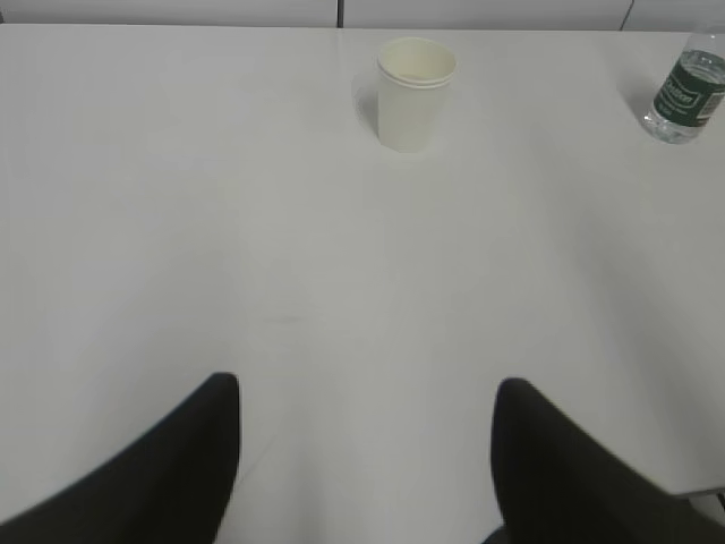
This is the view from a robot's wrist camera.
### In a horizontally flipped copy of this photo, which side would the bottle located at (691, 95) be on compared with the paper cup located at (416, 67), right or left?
left

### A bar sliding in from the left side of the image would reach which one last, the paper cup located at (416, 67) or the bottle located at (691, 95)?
the bottle

